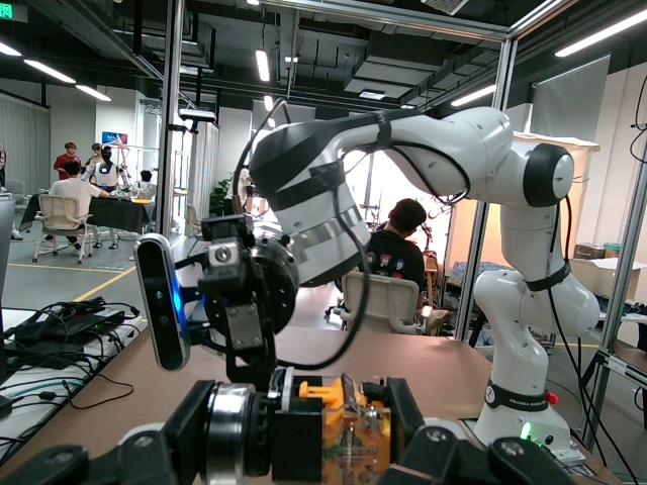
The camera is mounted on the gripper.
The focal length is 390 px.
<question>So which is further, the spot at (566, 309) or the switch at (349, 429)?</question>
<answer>The spot at (566, 309)</answer>
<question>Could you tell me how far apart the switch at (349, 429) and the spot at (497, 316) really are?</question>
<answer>Roughly 31.9 inches</answer>
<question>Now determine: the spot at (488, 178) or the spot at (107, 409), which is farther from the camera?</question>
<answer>The spot at (107, 409)</answer>
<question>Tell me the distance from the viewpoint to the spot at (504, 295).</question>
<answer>Roughly 32.4 inches</answer>
